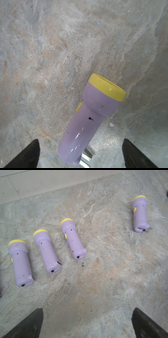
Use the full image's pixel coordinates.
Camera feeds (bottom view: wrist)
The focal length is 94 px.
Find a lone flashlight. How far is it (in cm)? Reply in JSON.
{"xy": [139, 214], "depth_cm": 29.4}
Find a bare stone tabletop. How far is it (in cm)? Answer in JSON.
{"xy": [102, 279], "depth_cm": 24.2}
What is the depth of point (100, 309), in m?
0.212
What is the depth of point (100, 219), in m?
0.337
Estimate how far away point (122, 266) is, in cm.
25.5
